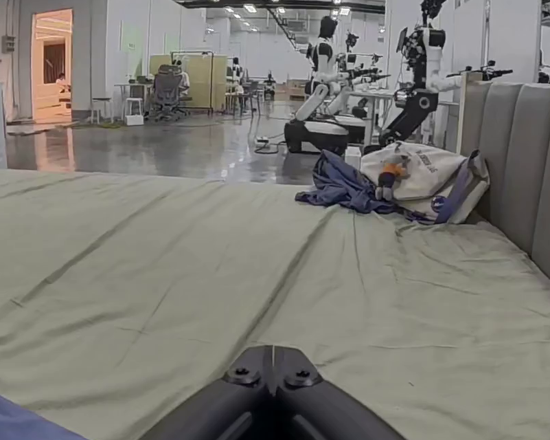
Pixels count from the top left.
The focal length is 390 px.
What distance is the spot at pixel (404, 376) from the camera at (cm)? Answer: Approx. 41.2 cm.
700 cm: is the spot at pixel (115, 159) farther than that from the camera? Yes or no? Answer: No.
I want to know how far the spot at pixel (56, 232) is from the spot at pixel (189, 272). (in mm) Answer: Approx. 347 mm.
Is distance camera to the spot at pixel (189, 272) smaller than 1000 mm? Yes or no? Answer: Yes.
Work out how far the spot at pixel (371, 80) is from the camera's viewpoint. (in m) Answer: Approx. 4.352 m.
